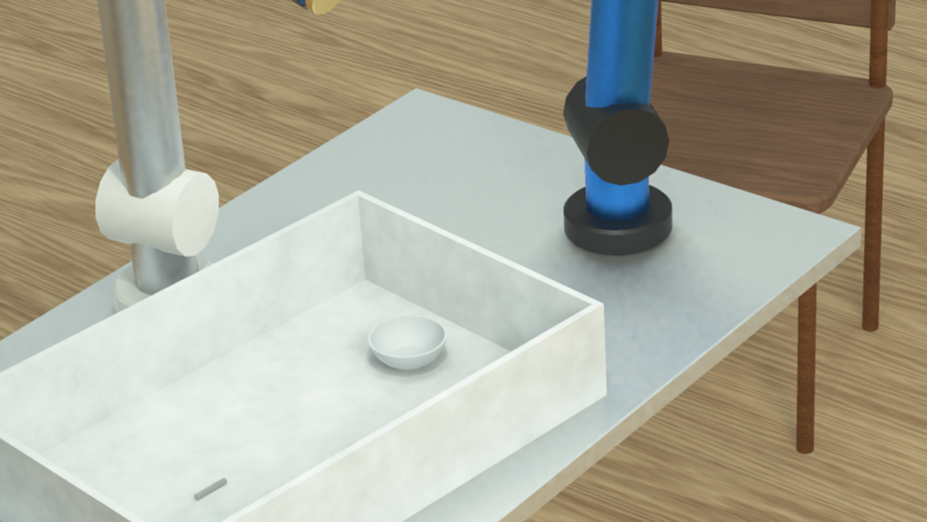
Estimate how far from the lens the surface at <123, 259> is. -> 4.7 meters
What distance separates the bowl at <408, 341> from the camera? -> 3.0 meters
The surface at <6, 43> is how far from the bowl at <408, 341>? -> 2.7 meters
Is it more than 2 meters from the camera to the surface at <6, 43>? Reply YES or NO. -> YES
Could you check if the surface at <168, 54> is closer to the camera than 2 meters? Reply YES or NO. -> NO
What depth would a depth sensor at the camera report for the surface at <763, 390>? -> 4.2 meters
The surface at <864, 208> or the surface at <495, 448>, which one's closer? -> The surface at <495, 448>
